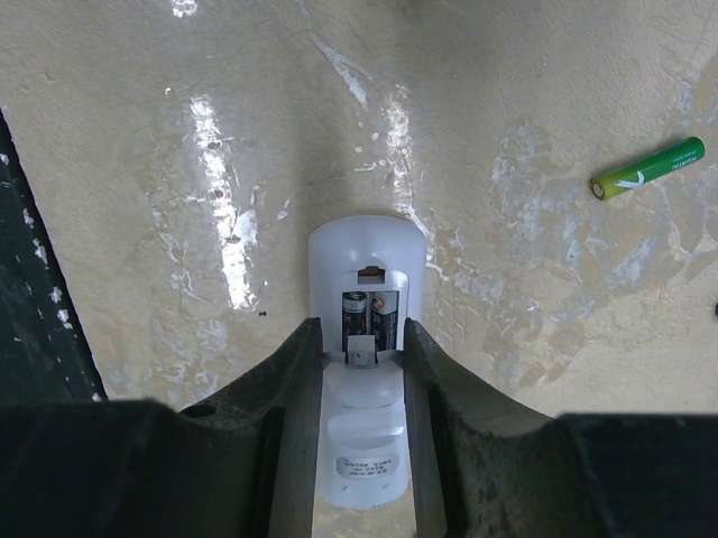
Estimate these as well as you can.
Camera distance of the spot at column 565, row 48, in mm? The spot at column 565, row 48 sits about 162 millimetres away.
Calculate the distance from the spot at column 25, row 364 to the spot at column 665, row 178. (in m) Around 0.28 metres.
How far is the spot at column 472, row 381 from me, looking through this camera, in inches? About 4 inches from the camera.
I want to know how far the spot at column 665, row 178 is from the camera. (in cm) Roughly 18 centimetres from the viewpoint.
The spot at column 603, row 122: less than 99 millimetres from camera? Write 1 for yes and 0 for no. 0
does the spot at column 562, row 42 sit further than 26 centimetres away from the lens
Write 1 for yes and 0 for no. 0
